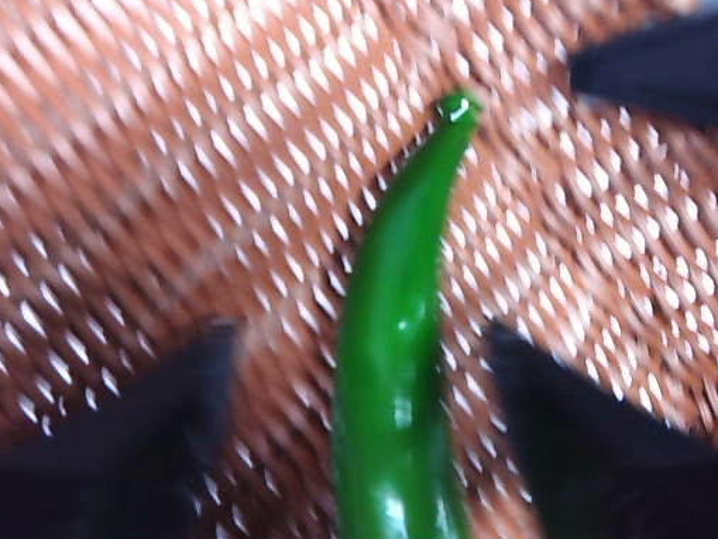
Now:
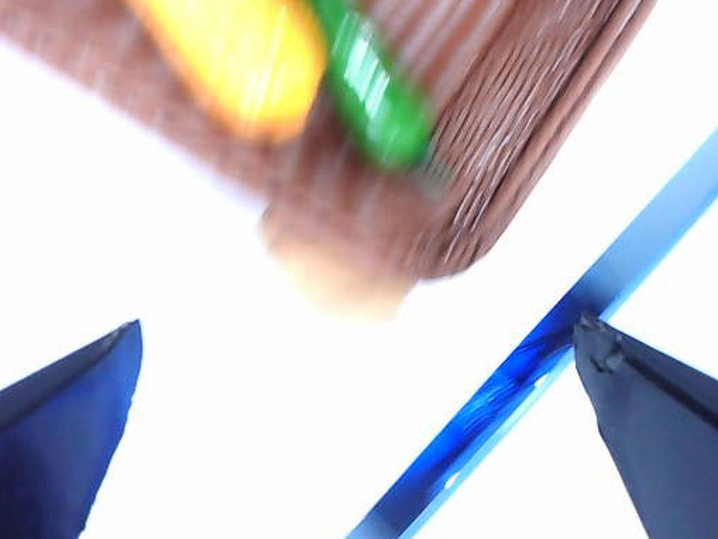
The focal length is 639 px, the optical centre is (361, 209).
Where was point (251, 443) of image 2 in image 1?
out of view
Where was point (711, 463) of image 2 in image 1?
on the gripper
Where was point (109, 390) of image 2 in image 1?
on the gripper
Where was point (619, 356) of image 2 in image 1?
on the gripper
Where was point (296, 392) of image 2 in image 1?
out of view
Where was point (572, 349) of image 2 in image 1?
on the gripper
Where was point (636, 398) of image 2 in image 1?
on the gripper
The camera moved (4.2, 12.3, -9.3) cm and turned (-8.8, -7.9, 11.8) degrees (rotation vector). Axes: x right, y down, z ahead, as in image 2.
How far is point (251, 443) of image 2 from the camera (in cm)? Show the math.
Same point in image 1: out of view, so can't triangulate
Depth ≈ 35.4 cm
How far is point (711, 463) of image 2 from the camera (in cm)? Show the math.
Same point in image 1: it moves with the camera, so can't triangulate
Depth ≈ 8.6 cm
